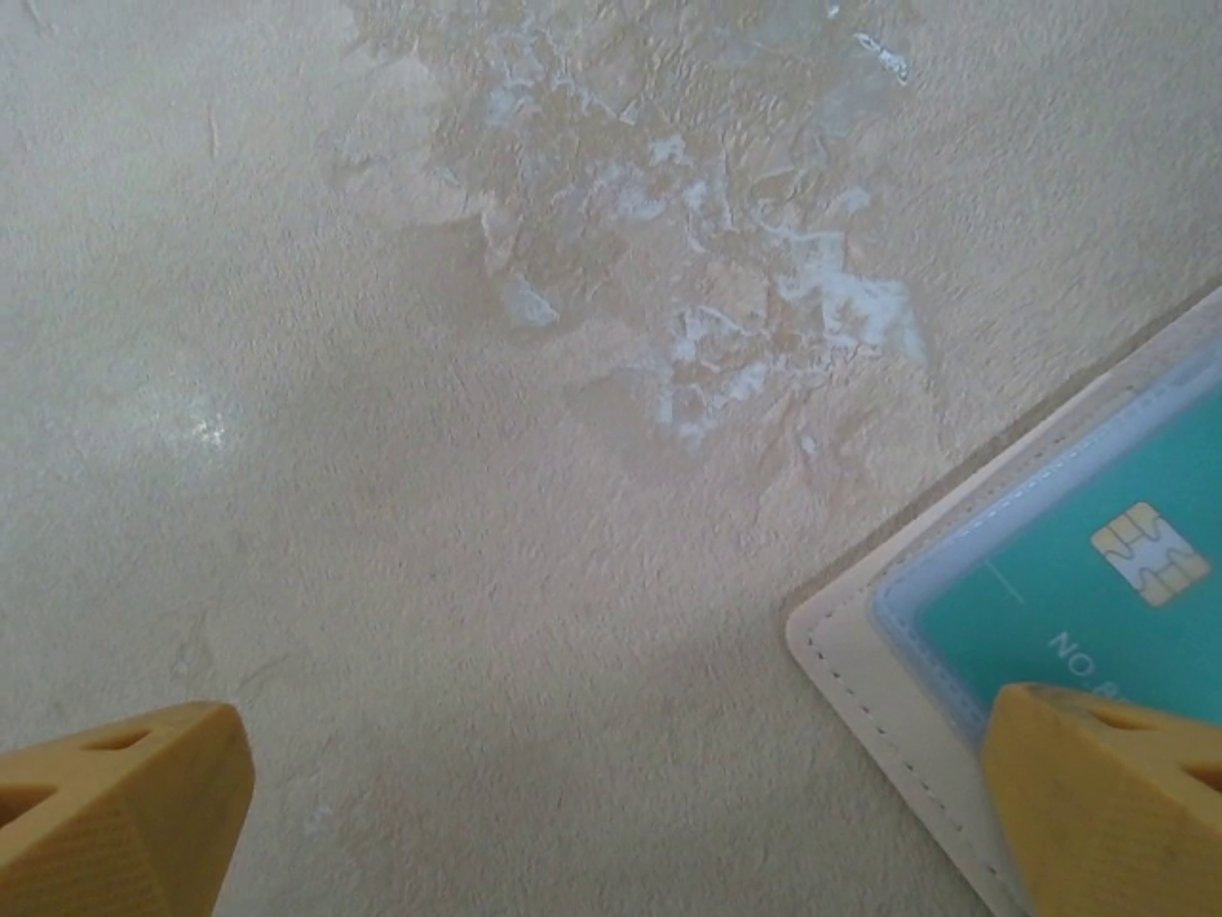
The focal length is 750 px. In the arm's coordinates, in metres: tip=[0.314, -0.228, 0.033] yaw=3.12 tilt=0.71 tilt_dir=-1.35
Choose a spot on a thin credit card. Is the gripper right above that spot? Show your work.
Thin credit card: pixel (1083, 583)
Going straight down, the gripper lands at: (632, 711)
Offset right in the picture ≈ 0.061 m
Offset up in the picture ≈ 0.017 m
Picture right, in the arm's axes = (cos(yaw), sin(yaw)) = (cos(3.12), sin(3.12)) = (-1.000, 0.022)
Picture up, in the arm's axes = (-sin(yaw), cos(yaw)) = (-0.022, -1.000)
Move = offset right · picture right + offset up · picture up = 0.061 · (-1.000, 0.022) + 0.017 · (-0.022, -1.000) = (-0.061, -0.016) m
New position = tip + move = (0.314, -0.228) + (-0.061, -0.016) = (0.253, -0.244) m
Distance to move = √((-0.061)² + (-0.016)²) = 0.063 m
Lined up (within 0.02 m)? 0.063 ≥ 0.02, so no
